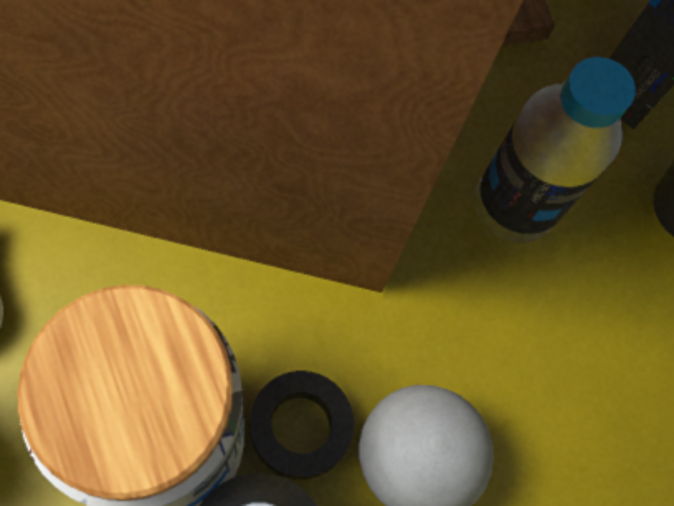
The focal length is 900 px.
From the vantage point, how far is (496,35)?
10.63 inches

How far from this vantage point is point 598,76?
1.371 ft

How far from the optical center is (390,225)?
0.426 m

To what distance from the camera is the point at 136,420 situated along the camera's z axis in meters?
0.339

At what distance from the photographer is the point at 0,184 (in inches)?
19.41

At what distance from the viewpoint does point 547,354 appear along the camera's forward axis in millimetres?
520

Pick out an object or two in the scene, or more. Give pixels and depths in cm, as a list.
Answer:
- bottle (555,151): 44.1 cm
- jar (132,404): 34.0 cm
